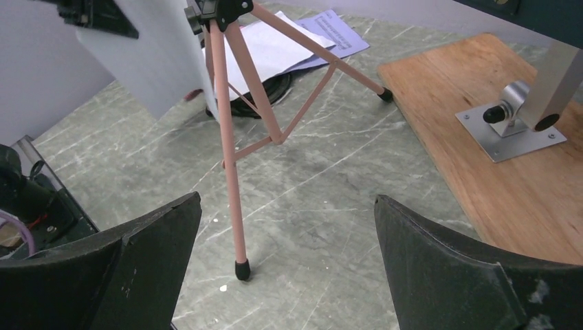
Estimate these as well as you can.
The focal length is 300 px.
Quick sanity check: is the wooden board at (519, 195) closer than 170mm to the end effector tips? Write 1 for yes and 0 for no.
0
